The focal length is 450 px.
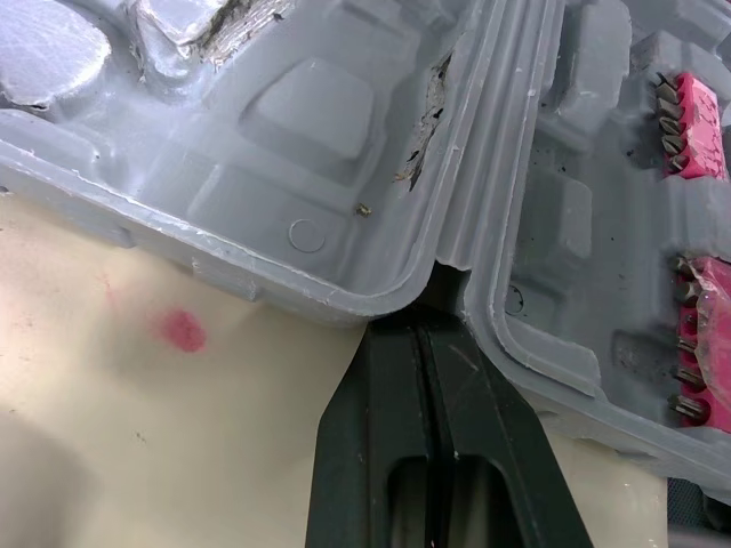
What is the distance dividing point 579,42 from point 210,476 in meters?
0.164

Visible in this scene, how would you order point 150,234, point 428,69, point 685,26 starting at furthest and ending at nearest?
point 685,26 → point 428,69 → point 150,234

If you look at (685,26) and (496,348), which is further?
(685,26)

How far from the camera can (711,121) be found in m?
0.157

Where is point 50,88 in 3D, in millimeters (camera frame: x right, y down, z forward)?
(-62, -37, 86)

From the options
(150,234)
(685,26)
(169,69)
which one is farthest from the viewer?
(685,26)

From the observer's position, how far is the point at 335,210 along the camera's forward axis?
10.9 cm

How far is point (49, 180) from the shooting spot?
0.233 feet

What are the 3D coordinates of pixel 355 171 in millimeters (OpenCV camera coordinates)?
(-3, -27, 114)

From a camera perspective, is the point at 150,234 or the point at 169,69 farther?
the point at 169,69

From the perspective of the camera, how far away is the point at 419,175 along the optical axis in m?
0.099

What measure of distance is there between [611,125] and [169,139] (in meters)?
0.140

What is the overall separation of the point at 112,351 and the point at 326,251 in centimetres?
5.0

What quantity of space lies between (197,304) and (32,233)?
0.122 ft

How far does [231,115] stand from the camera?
0.108 meters

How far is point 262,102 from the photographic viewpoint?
11.2 cm

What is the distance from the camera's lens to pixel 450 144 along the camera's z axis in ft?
0.308

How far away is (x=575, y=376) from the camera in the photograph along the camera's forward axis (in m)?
0.083

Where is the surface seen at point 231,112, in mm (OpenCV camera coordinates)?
(-33, -40, 109)

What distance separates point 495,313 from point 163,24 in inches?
3.75

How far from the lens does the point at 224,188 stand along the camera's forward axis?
0.339ft

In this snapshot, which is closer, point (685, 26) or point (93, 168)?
point (93, 168)

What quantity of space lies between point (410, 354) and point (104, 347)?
6.5cm
